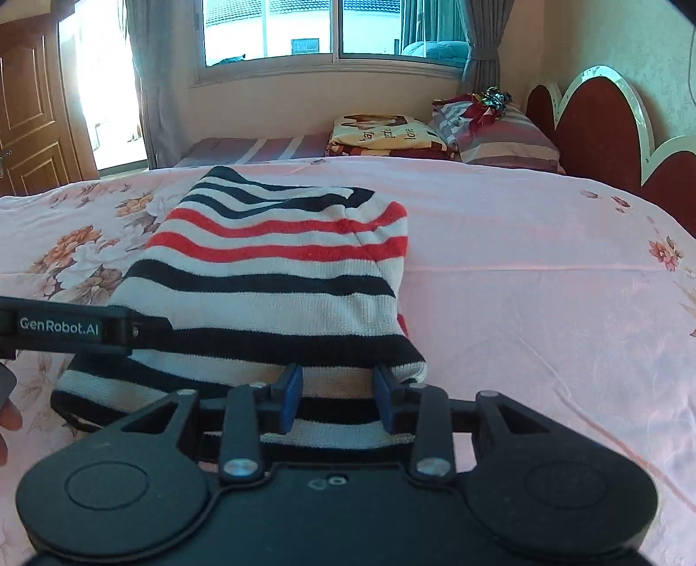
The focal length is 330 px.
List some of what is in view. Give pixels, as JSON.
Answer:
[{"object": "window", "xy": [302, 29]}]

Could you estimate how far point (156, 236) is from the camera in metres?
0.23

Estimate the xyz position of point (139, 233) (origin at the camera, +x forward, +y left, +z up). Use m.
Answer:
(0.328, 0.245, 0.061)

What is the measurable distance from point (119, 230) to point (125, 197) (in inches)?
5.23

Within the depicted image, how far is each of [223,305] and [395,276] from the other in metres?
0.11

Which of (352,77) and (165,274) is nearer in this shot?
(165,274)

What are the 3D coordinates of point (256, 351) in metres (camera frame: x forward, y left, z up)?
(0.151, 0.044, -0.033)

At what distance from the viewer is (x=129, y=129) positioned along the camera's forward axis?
9.038 ft

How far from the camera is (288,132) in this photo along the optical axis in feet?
5.70

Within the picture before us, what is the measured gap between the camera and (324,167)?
0.46 metres

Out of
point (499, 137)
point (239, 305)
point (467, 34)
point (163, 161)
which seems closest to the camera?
point (239, 305)

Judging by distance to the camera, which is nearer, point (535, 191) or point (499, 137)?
point (535, 191)

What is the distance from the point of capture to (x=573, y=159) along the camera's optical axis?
1196 mm

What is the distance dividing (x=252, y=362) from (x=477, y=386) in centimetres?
13.2

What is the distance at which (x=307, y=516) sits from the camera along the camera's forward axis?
0.143ft

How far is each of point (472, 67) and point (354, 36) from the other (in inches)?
42.17

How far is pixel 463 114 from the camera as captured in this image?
1216 mm

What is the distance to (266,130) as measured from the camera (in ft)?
5.67
